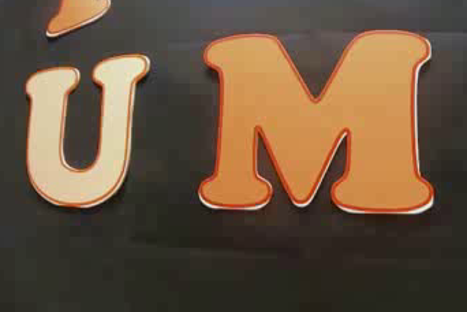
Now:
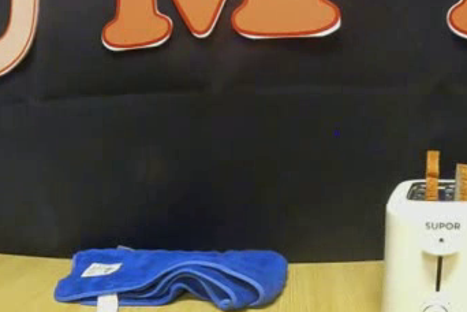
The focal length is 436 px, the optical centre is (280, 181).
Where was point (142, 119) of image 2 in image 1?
[234, 269]
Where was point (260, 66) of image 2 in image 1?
[353, 235]
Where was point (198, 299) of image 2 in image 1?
out of view
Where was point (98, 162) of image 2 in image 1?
[185, 302]
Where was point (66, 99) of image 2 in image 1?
[155, 238]
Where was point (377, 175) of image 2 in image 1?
out of view
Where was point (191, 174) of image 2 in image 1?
out of view
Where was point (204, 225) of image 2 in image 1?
out of view
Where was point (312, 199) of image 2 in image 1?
out of view
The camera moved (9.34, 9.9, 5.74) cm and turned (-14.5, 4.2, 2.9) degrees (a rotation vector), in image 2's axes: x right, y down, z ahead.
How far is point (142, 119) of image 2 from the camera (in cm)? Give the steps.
Match in image 1: (234, 269)
Lens distortion: too large to triangulate
Depth ~ 65.7 cm
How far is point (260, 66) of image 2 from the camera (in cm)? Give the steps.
Match in image 1: (353, 235)
Lens distortion: too large to triangulate
Depth ~ 60.5 cm
